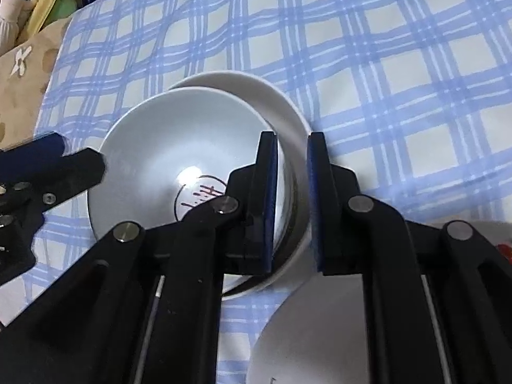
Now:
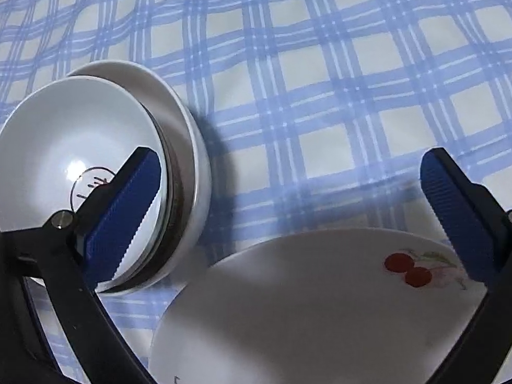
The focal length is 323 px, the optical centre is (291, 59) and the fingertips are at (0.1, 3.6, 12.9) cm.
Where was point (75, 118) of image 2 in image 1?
[183, 129]
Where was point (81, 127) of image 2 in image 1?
[189, 137]
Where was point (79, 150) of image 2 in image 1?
[187, 160]
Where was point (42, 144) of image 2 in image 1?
[147, 155]
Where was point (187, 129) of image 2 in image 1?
[302, 133]
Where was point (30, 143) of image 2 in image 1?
[135, 155]
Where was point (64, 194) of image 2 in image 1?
[168, 203]
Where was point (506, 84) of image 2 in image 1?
out of view
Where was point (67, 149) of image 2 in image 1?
[174, 159]
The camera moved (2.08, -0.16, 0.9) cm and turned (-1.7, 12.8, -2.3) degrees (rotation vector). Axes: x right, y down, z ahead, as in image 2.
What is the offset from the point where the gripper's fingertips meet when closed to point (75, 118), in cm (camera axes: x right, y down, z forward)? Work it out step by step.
Same point in image 1: (183, 129)
Lens distortion: too large to triangulate
Depth by eye ≈ 16.0 cm
Right of the camera ≈ -13.0 cm
Down from the camera ≈ 3.6 cm
Offset = (right, down, depth) − fingertips = (-13.0, 3.6, 16.0) − (0.1, 3.6, 12.9) = (-13.1, 0.0, 3.1) cm
Would the fingertips close on that exact spot? no
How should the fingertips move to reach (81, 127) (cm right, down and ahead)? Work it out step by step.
Same point in image 1: (189, 137)
Lens distortion: too large to triangulate
Depth by eye ≈ 16.3 cm
Right of the camera ≈ -12.8 cm
Down from the camera ≈ 4.2 cm
Offset = (right, down, depth) − fingertips = (-12.8, 4.2, 16.3) − (0.1, 3.6, 12.9) = (-12.9, 0.6, 3.4) cm
Would the fingertips close on that exact spot? no
